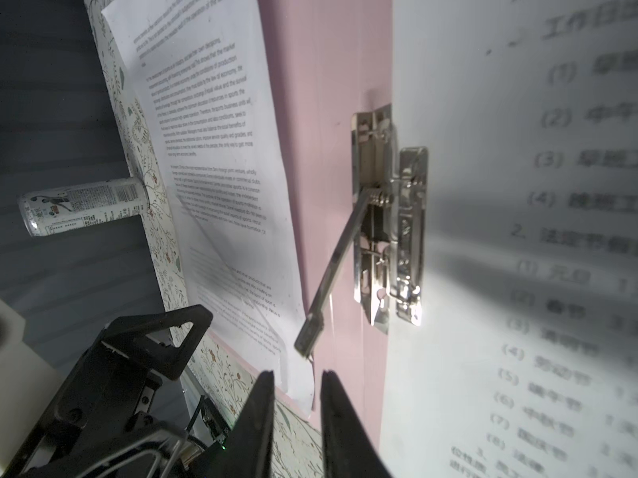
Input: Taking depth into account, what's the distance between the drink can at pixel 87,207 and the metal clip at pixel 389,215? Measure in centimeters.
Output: 43 cm
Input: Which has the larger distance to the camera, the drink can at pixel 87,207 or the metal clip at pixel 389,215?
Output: The drink can
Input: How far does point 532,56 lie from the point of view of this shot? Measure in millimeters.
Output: 70 mm
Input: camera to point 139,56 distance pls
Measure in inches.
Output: 9 in
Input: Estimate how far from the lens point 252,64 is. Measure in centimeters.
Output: 14 cm
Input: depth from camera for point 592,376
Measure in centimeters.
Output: 8 cm
